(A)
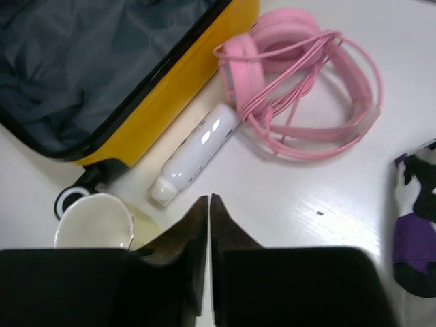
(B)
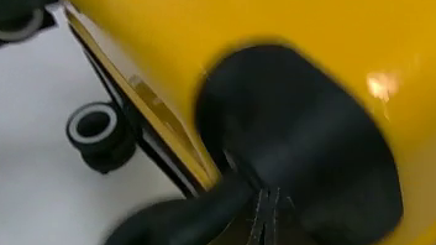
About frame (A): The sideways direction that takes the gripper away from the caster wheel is right.
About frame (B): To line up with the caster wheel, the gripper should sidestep left.
